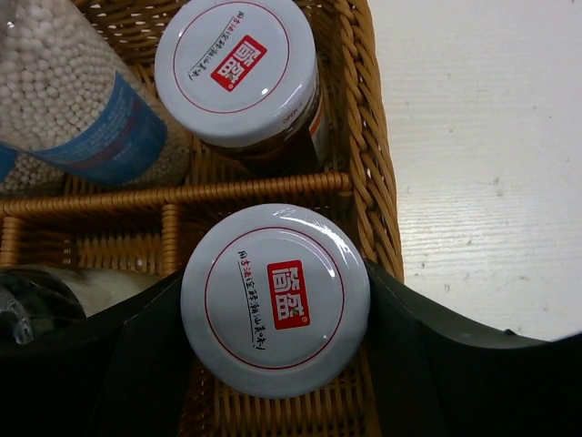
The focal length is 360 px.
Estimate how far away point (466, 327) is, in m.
0.077
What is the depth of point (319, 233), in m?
0.107
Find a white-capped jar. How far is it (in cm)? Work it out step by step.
Pixel: (237, 79)
Endpoints: (160, 96), (317, 78)
Size in pixels = √((317 − 160)² + (96 − 78)²) = 158 px
Real size ≈ 5.8 cm
Depth = focal length × real size / size in pixels = 360 × 5.8 / 158 = 13.2 cm
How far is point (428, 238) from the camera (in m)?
0.214
